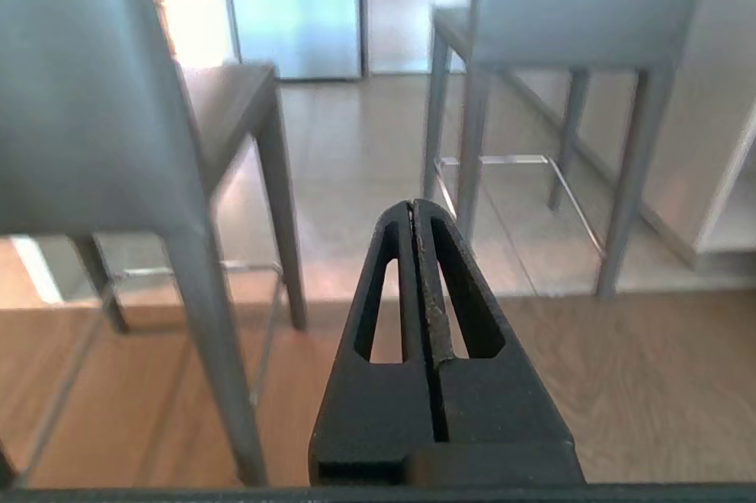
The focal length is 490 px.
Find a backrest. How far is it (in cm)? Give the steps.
Pixel: (568, 9)
Edges: (470, 10), (691, 10)
Size in pixels = 691 - 470 = 221 px
Actual size ≈ 37.6 cm
Distance = focal length * actual size / size in pixels = 490 * 37.6 / 221 = 83.4 cm
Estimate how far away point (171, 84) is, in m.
0.375
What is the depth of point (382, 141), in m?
1.977
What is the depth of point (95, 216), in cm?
42.5
